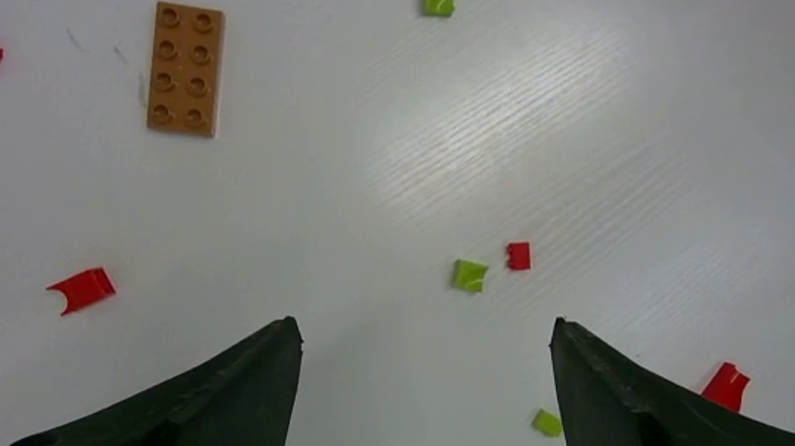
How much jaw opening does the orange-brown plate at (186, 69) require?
32 millimeters
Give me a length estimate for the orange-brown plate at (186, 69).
64 millimeters
